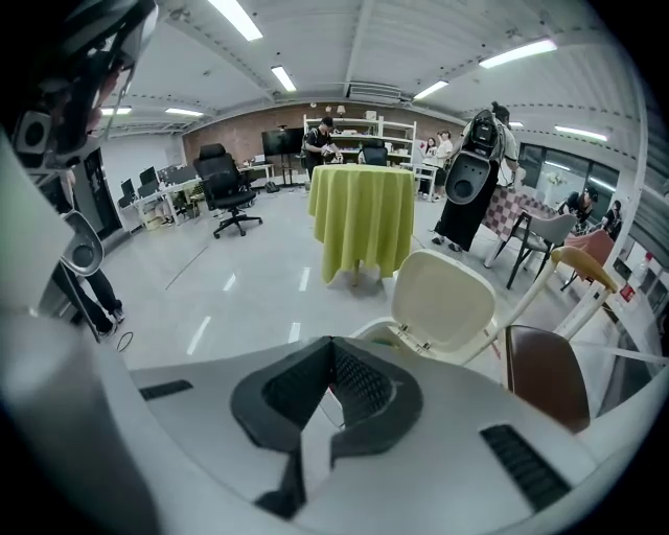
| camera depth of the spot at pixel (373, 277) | 114 centimetres. |
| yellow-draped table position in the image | (361, 214) |
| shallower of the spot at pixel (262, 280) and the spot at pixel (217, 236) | The spot at pixel (262, 280). |
